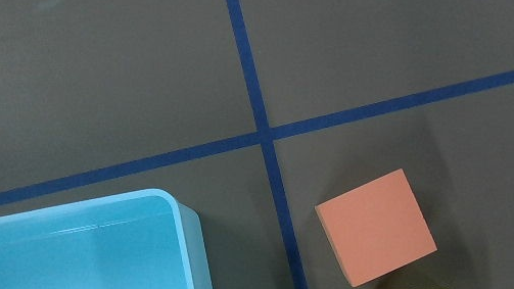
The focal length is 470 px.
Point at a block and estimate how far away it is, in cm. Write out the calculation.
Position in the image: (373, 224)
Edge pixels: (332, 248), (419, 209)
Size in the image = sqrt((419 - 332)^2 + (248 - 209)^2) = 95 px
True size: about 6.4 cm
Distance from the camera = focal length * true size / size in the image = 470 * 6.4 / 95 = 31.7 cm
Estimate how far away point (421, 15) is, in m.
0.379
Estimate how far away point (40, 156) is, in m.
0.380
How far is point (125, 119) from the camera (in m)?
0.380
